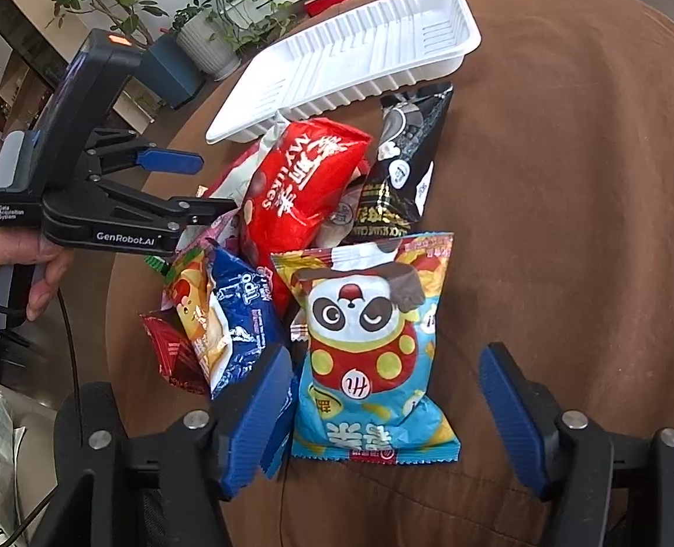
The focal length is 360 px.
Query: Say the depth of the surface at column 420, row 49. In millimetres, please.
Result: 288 millimetres
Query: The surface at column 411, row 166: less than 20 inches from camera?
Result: Yes
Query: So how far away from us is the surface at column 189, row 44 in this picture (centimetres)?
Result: 179.3 centimetres
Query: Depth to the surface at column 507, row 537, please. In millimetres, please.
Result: 101 millimetres
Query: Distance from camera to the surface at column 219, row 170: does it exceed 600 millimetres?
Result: No
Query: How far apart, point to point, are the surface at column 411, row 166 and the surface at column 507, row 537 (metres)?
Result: 0.184 metres
